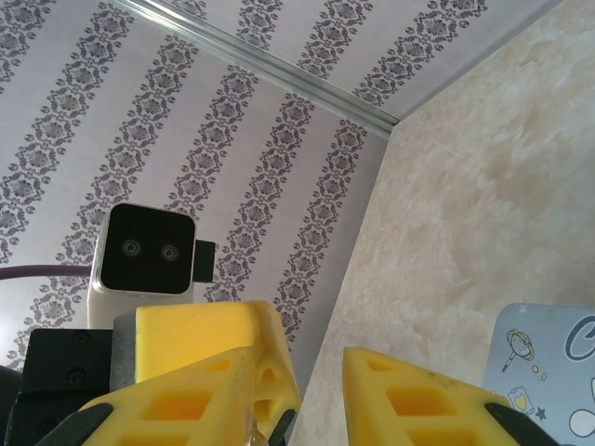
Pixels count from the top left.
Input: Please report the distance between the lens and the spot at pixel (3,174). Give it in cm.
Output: 64.7 cm
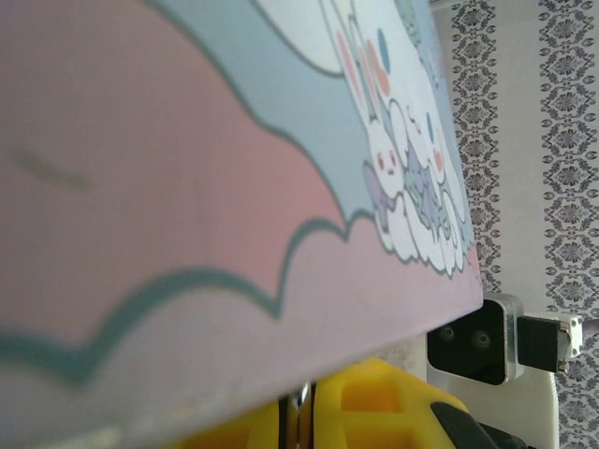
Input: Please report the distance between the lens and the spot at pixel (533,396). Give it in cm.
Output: 16.7 cm
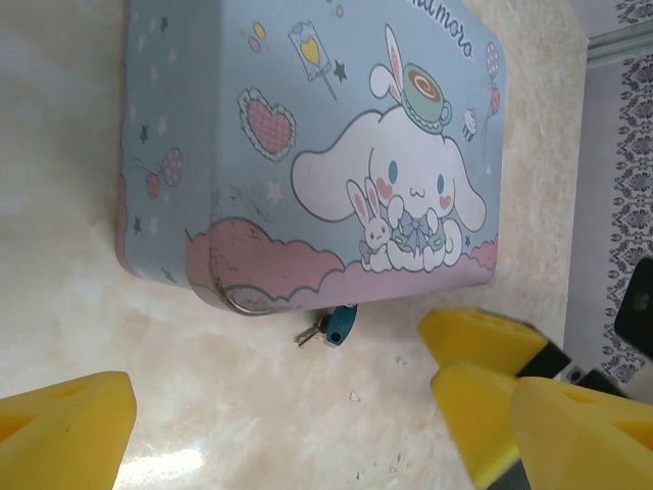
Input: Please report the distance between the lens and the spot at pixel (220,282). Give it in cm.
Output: 9.9 cm
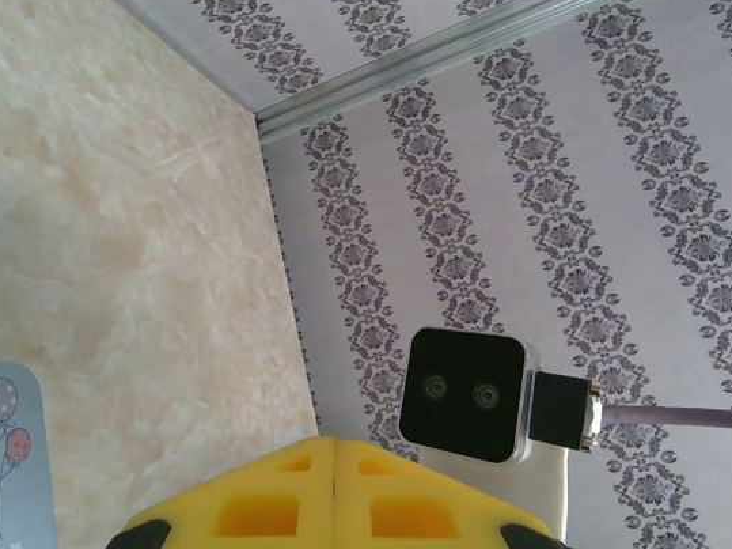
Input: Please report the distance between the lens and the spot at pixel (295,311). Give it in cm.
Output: 76.2 cm
